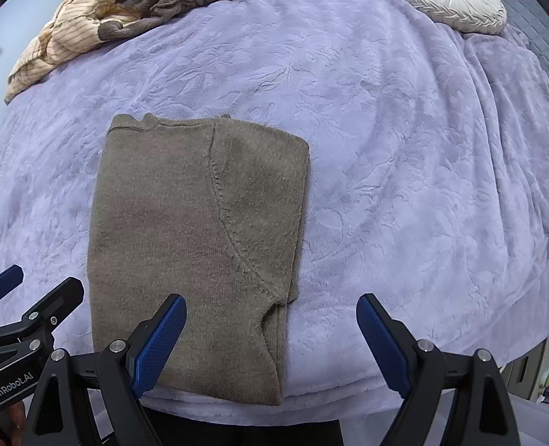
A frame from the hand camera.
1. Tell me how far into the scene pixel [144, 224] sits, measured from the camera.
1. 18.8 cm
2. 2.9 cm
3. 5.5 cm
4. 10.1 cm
1
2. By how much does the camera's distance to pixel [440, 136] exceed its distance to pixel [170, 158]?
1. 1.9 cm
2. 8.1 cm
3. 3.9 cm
3
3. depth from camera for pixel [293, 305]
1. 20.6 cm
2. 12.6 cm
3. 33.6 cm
1
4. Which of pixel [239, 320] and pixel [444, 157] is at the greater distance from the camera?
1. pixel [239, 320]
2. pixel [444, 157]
2
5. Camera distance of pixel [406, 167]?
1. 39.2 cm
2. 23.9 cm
2
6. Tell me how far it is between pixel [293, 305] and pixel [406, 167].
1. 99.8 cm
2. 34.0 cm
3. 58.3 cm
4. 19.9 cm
4
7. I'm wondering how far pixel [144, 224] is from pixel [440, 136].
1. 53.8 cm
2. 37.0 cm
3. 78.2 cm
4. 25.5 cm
2
